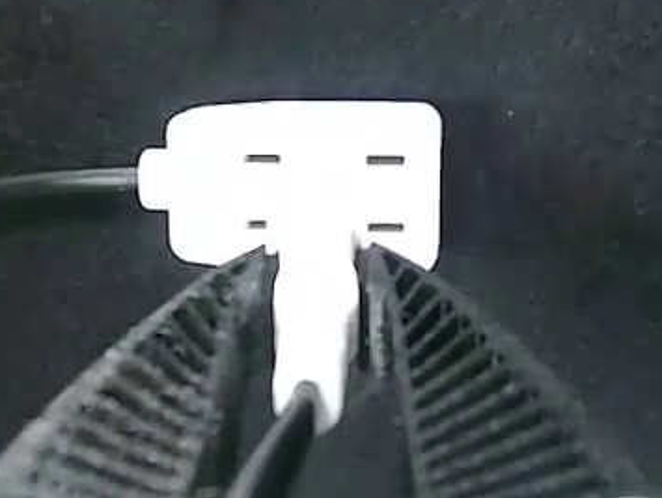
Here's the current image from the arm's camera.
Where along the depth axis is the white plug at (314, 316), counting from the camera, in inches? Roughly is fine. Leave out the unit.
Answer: 5
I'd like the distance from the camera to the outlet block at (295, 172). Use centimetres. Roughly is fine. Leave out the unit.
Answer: 15
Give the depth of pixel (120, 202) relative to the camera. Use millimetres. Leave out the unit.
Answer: 173
